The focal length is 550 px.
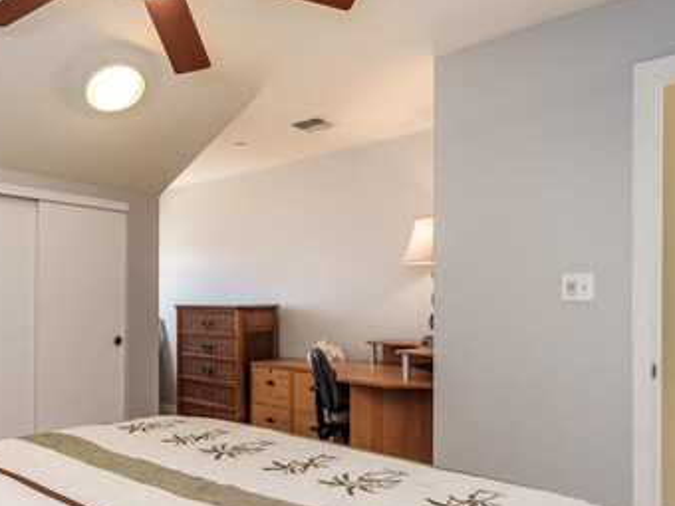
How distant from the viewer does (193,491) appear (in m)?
1.21

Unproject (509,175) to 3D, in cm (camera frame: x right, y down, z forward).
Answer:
(73, -32, 273)

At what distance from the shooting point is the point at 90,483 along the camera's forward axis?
4.02 ft

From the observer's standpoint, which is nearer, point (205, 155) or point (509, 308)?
point (509, 308)

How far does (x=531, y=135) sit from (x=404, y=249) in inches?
65.8

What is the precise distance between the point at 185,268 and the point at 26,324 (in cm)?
269

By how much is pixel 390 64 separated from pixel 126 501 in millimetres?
2520

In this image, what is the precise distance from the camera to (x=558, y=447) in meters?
2.47

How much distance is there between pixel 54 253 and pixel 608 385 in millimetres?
2924

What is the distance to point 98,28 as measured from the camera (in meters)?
2.42

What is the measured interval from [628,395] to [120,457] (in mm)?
1962

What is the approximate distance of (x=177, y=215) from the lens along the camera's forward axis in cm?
575

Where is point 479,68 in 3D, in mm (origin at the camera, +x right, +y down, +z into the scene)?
(610, -829, 2859)

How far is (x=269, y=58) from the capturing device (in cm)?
281

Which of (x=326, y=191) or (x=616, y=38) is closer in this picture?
(x=616, y=38)

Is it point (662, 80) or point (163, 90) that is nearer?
point (662, 80)

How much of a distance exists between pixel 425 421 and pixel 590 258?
121 cm

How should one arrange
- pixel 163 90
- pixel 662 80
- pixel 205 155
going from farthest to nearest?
pixel 205 155 > pixel 163 90 > pixel 662 80

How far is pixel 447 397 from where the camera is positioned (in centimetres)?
275

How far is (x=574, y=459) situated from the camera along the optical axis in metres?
2.44

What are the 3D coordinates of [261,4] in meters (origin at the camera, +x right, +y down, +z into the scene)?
(-0.33, -0.99, 2.35)

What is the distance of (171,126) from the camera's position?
10.4ft

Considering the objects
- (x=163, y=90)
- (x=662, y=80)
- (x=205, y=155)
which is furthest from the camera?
(x=205, y=155)
